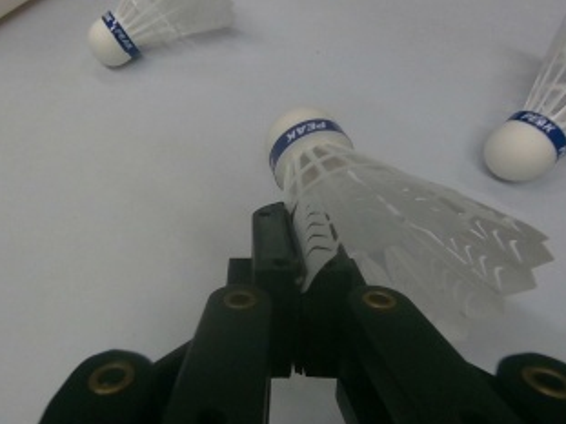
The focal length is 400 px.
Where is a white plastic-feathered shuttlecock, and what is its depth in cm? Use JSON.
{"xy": [435, 248], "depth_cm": 11.4}
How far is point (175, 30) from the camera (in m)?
0.221
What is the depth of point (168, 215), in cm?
18.2
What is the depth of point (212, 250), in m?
0.172
